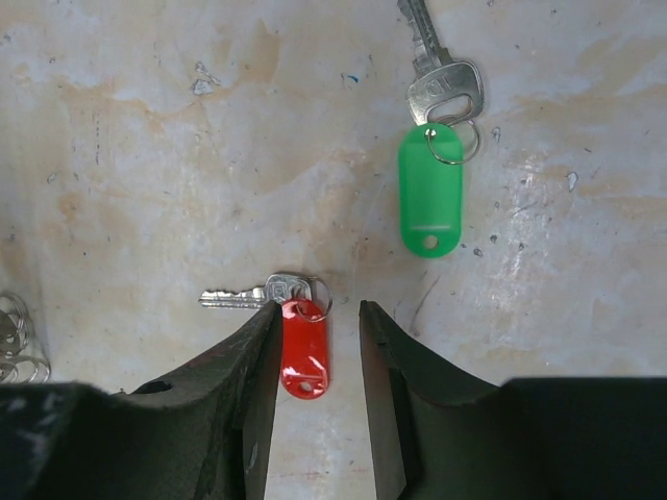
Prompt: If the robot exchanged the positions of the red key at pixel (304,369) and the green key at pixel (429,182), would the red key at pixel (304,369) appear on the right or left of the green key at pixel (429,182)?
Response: right

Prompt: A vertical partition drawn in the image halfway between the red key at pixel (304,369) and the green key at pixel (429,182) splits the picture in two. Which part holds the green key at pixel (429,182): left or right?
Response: right

